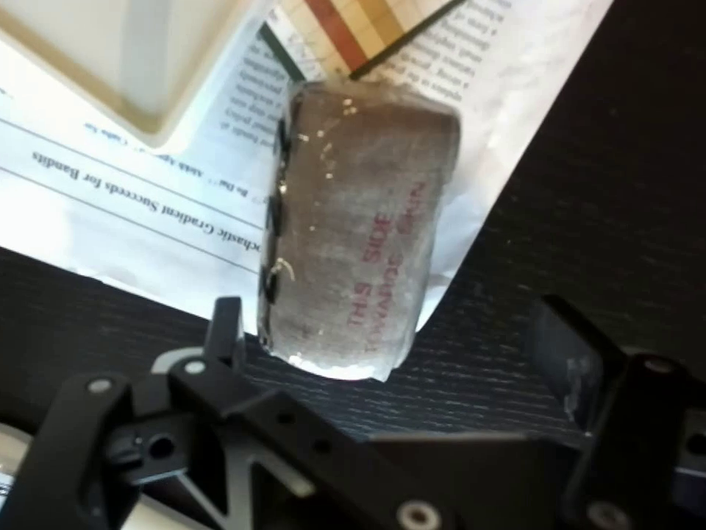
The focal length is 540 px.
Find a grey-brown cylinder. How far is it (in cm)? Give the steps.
Location: (358, 228)
Endpoints: (266, 216), (436, 239)
Size in the image = √((436 - 266)² + (239 - 216)²) = 172 px
True size ≈ 4.8 cm
Depth = focal length × true size / size in the image = 540 × 4.8 / 172 = 15.1 cm
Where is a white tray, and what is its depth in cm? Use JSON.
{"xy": [212, 82], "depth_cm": 17.0}
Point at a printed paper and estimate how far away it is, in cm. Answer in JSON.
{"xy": [160, 249], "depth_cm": 19.3}
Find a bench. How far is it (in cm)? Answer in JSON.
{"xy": [639, 198], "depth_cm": 18.6}
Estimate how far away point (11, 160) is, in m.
0.183
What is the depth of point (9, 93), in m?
0.175
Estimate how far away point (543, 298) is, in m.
0.157
